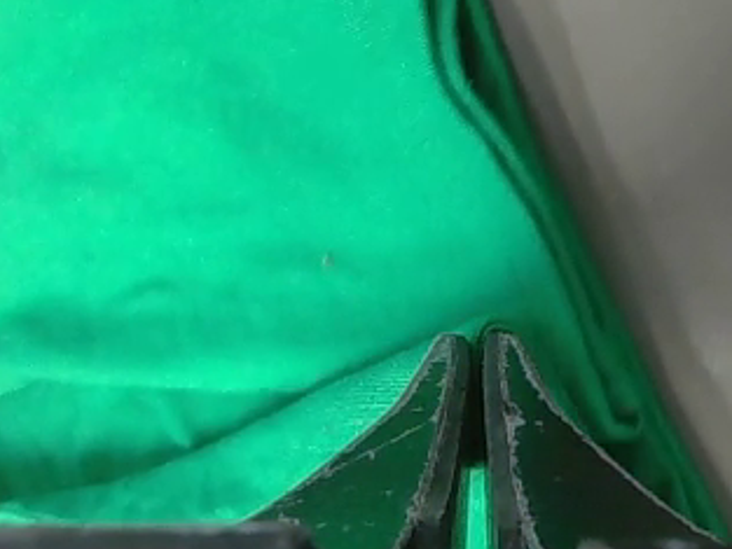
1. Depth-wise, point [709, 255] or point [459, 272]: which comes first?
Point [709, 255]
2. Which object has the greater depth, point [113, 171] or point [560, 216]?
Point [113, 171]
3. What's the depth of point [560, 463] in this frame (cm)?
Approximately 9.1 cm
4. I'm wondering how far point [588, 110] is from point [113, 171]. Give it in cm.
Approximately 14.2 cm
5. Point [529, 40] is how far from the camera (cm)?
Approximately 14.2 cm
